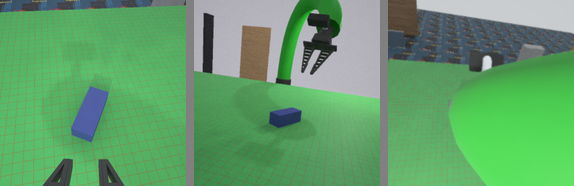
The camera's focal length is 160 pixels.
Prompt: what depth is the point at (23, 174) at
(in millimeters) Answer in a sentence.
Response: That's 223 mm.

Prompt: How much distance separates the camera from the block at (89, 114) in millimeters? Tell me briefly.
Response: Close to 246 mm.

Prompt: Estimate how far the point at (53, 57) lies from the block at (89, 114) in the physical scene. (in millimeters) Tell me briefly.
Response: 165 mm or so.

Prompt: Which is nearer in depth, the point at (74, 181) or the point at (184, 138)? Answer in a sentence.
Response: The point at (74, 181) is closer.

